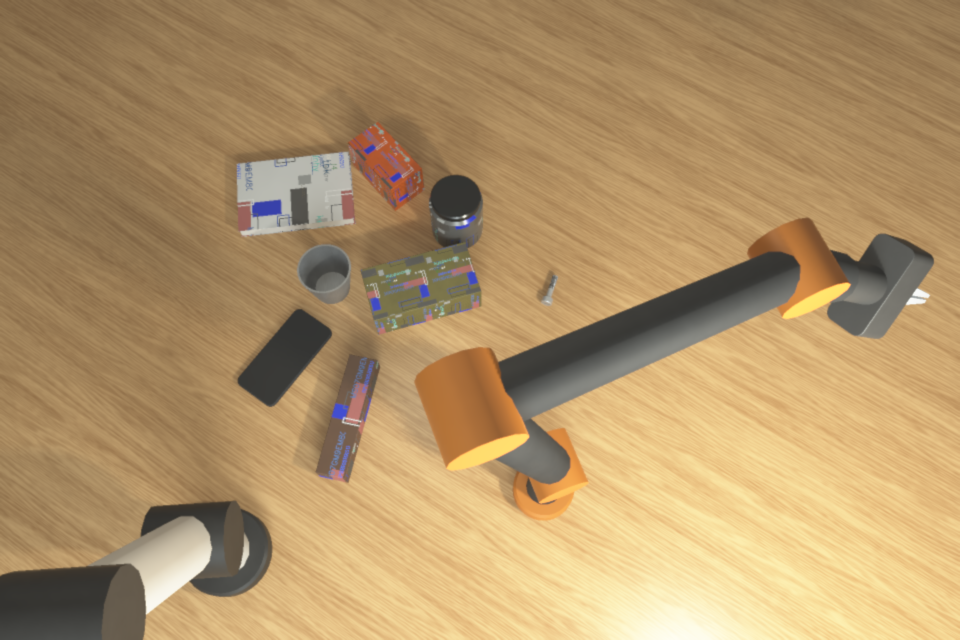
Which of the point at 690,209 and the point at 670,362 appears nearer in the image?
the point at 670,362

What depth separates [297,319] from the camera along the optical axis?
4.503ft

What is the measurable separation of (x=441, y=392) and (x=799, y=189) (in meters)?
1.06

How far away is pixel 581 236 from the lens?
1.44 meters

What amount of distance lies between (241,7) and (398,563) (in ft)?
3.62

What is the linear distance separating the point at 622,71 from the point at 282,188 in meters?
0.67

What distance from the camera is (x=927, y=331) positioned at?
54.03 inches

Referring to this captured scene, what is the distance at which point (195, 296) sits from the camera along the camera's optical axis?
4.582ft

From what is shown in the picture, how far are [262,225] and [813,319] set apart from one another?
0.95 meters

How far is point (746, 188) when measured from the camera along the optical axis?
1.47 meters

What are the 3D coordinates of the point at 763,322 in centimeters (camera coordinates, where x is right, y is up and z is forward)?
(47.3, -0.4, 137.8)

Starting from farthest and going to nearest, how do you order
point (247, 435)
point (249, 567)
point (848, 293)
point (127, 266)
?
1. point (127, 266)
2. point (247, 435)
3. point (249, 567)
4. point (848, 293)

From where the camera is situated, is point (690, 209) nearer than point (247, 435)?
No

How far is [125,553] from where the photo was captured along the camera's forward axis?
852mm

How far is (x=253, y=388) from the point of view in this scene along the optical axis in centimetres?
133.0

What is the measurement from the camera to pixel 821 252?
0.81 m

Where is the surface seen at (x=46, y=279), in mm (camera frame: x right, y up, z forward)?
(-739, 69, 1408)
